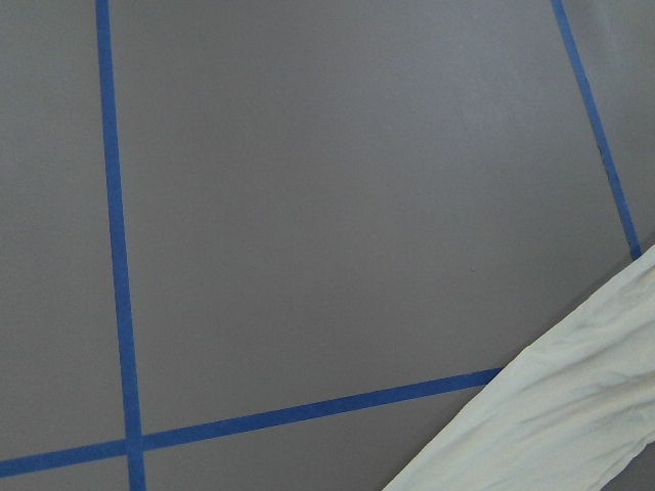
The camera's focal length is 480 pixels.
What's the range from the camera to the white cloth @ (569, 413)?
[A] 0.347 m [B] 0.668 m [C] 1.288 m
A

